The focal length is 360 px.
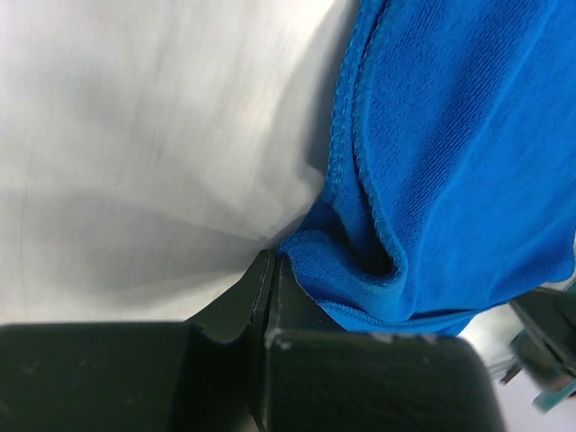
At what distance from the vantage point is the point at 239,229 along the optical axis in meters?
0.135

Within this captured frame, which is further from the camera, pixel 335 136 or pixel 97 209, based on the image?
pixel 335 136

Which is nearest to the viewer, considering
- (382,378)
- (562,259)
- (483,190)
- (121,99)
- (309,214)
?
(382,378)

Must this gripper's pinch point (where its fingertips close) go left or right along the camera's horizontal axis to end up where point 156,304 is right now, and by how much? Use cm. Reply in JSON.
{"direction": "left", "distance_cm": 4.6}

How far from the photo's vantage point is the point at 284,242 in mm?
149

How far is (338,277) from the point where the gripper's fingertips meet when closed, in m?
0.041

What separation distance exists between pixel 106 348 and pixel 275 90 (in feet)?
0.302

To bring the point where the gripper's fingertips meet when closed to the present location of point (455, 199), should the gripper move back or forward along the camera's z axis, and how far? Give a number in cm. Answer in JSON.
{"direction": "forward", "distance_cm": 3.8}

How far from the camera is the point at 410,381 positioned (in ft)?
0.099

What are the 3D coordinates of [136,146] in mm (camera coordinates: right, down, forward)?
(-42, -21, 98)

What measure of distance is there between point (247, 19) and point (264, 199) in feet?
0.197

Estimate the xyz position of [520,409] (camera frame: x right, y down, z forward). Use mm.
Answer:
(454, 366, 677)

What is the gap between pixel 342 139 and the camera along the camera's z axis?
0.128m

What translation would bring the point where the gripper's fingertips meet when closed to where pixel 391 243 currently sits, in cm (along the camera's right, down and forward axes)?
(5.6, -0.6, 2.2)

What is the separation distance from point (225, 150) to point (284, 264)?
4.4 centimetres

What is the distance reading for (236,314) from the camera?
0.271ft

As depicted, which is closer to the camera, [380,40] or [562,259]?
[380,40]

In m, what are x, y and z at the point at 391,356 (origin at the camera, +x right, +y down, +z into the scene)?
(0.009, 0.012, 0.032)

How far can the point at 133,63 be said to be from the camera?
3.37 inches

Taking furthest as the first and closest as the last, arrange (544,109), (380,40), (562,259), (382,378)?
(562,259) > (544,109) > (380,40) > (382,378)

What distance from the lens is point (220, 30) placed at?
0.296 ft

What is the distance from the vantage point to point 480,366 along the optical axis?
0.104ft

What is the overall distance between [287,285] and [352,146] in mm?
61

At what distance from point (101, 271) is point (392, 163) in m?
0.118

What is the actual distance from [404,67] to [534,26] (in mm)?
52

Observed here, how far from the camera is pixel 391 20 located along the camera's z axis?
0.360 feet
